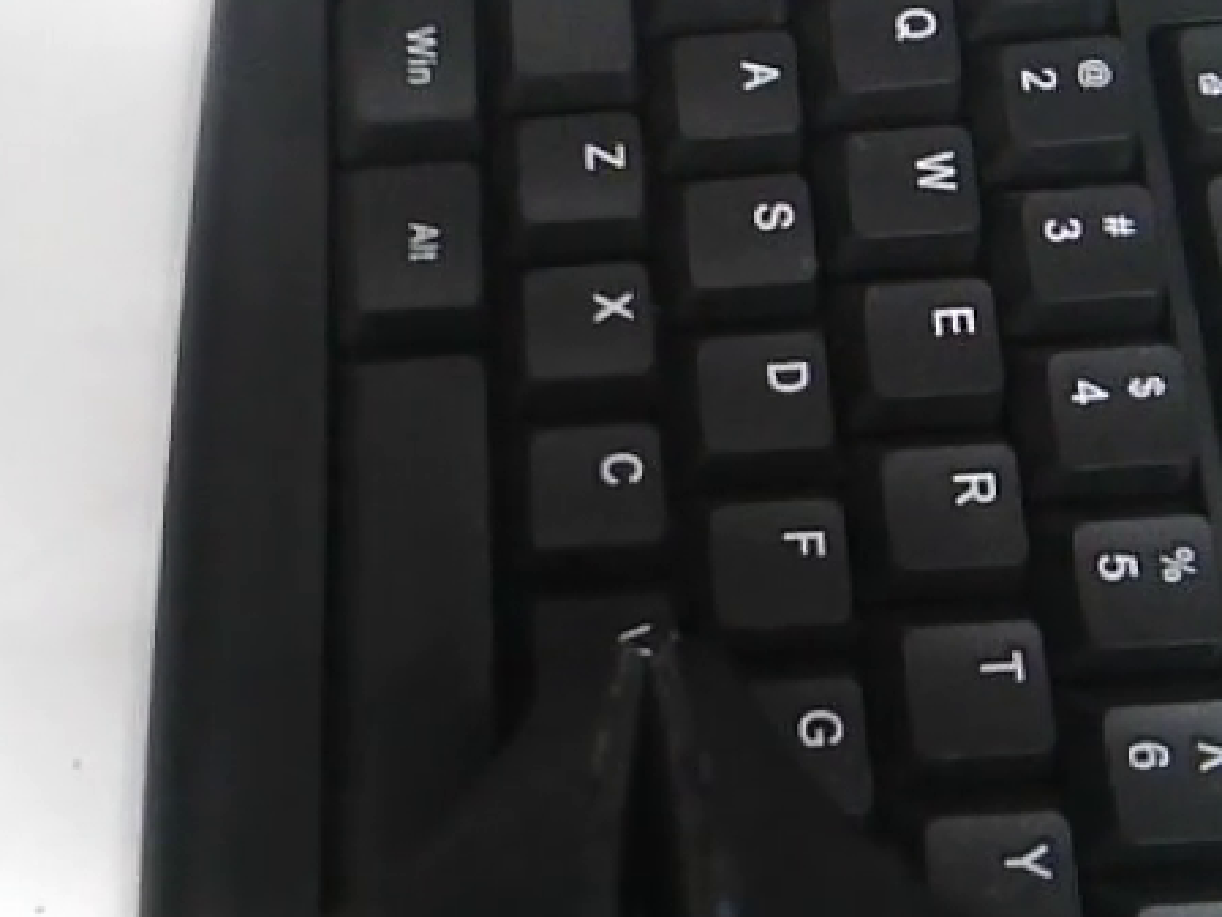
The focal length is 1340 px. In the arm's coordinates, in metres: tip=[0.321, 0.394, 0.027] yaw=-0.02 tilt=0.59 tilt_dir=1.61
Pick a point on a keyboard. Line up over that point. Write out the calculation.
Keyboard: at (847, 240)
Where the gripper would land: (645, 799)
Gap right in the picture ≈ 0.023 m
Gap up in the picture ≈ 0.062 m
Picture right, in the arm's axes = (cos(yaw), sin(yaw)) = (cos(-0.02), sin(-0.02)) = (1.000, -0.020)
Picture up, in the arm's axes = (-sin(yaw), cos(yaw)) = (0.020, 1.000)
Move = gap right × picture right + gap up × picture up = 0.023 × (1.000, -0.020) + 0.062 × (0.020, 1.000) = (0.024, 0.062) m
New position = tip + move = (0.321, 0.394) + (0.024, 0.062) = (0.345, 0.456) m
Length of the move = √(0.024² + 0.062²) = 0.066 m
Lined up before the move (within 0.02 m)? 0.066 ≥ 0.02, so no
